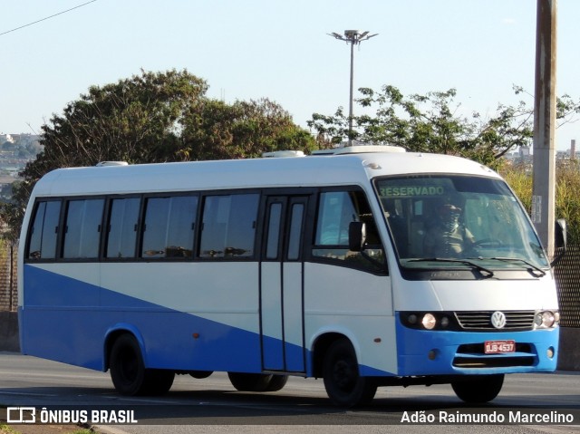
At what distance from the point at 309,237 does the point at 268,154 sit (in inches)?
82.5

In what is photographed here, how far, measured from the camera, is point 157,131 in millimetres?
63125

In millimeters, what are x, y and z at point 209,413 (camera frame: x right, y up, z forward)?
(-857, -2102, 14133)

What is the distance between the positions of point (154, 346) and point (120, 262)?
52.8 inches

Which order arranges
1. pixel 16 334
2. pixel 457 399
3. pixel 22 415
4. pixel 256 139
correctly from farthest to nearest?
1. pixel 256 139
2. pixel 16 334
3. pixel 457 399
4. pixel 22 415

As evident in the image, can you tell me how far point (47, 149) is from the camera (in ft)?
211

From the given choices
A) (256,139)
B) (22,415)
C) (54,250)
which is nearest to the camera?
(22,415)

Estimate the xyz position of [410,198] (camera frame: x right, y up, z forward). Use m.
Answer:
(1.31, 0.20, 14.30)

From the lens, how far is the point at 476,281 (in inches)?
536

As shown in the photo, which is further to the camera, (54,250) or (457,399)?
(54,250)

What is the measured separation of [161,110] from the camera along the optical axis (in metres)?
66.6

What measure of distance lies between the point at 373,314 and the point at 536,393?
11.7 feet

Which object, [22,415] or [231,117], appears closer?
[22,415]

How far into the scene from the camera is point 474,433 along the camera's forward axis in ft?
38.3

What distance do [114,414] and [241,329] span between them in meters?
2.04

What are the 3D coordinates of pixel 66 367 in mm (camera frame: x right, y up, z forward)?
(-4218, -2841, 24969)

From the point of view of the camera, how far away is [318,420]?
513 inches

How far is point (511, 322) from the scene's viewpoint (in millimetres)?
13734

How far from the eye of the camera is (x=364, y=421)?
12812 millimetres

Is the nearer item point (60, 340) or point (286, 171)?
point (286, 171)

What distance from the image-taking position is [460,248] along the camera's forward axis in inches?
550

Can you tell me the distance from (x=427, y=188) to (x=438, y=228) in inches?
23.9

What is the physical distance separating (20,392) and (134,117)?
4547 cm
